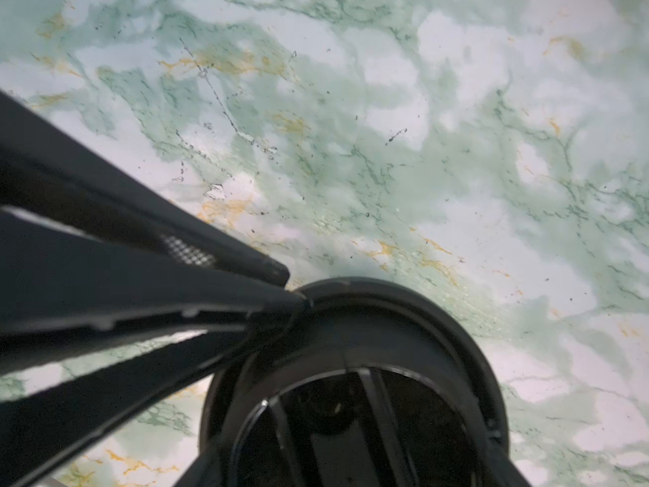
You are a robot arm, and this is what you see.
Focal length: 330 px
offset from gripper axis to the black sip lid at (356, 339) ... Right 4 millimetres / up 34 millimetres.
